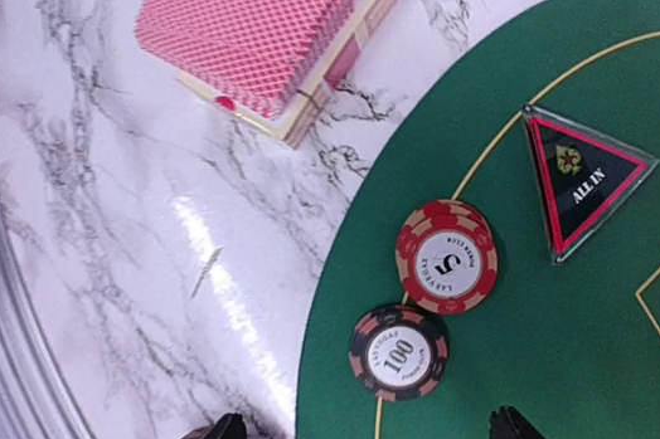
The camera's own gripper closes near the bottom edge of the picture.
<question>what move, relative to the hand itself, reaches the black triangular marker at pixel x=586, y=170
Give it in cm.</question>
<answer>right: 10, up: 3, forward: 10</answer>
